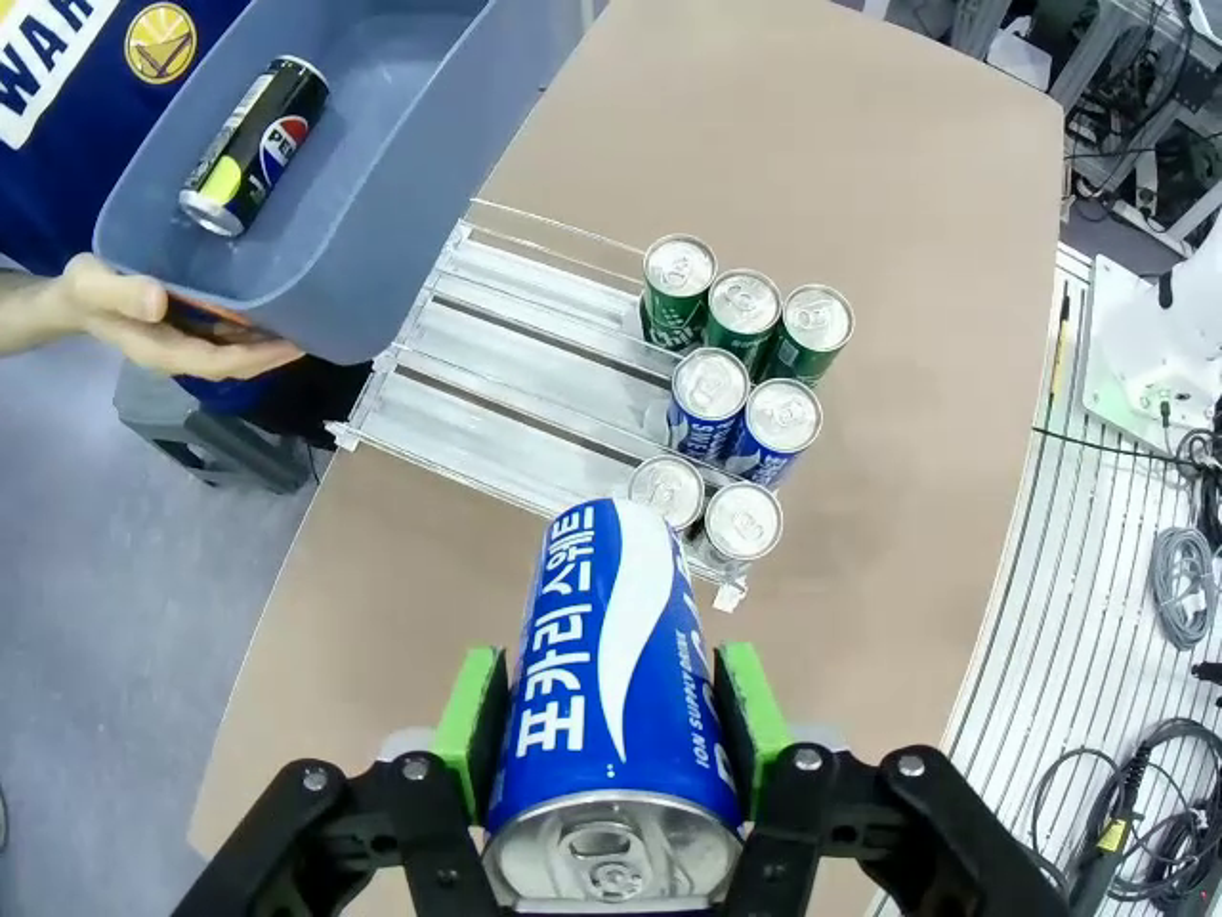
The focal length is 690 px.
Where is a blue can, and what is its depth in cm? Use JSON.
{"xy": [711, 383], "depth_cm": 45.1}
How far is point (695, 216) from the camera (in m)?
0.64
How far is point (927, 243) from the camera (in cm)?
62.9
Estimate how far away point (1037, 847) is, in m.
0.60
